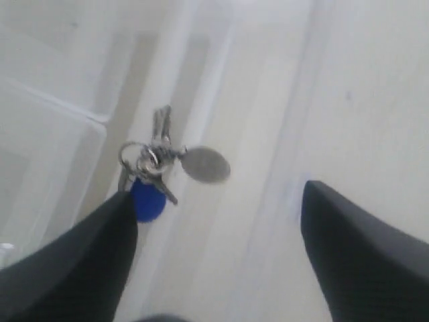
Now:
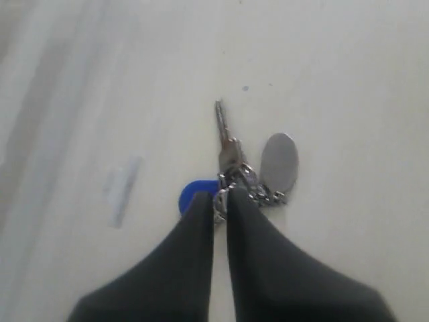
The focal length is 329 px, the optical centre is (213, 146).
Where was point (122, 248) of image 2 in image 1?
[237, 236]
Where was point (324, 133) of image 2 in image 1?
[425, 162]
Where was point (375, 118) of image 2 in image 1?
out of view
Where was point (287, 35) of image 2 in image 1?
[394, 70]
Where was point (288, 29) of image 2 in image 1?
[395, 64]
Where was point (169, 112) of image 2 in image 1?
[278, 126]
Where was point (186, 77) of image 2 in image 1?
[293, 96]
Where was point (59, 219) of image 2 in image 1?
[179, 206]
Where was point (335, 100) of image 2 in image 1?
out of view
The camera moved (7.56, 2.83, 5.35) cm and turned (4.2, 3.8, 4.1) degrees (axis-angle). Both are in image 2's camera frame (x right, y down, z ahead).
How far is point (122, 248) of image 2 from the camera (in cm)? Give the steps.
Match in image 1: (237, 236)
Lens distortion: small
Corrected for the turn = (237, 236) rotated by (-4.2, -3.8, -4.1) degrees = (223, 261)
Disparity in x = 223 - 122 = 101 px
Pixels from centre = 223 - 213 = 10 px
Depth = (focal length × move right - pixels from centre × move ahead) / disparity = (329 × 7.56 - 10 × 5.35) / 101 = (2487.24 - 53.5) / 101 = 2433.74 / 101 = 24.1 cm
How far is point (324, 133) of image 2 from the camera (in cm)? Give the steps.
Match in image 1: (425, 162)
Lens distortion: small
Corrected for the turn = (425, 162) rotated by (-4.2, -3.8, -4.1) degrees = (398, 171)
Disparity in x = 398 - 324 = 74 px
Pixels from centre = 398 - 213 = 185 px
Depth = (focal length × move right - pixels from centre × move ahead) / disparity = (329 × 7.56 - 185 × 5.35) / 74 = (2487.24 - 989.75) / 74 = 1497.49 / 74 = 20.2 cm
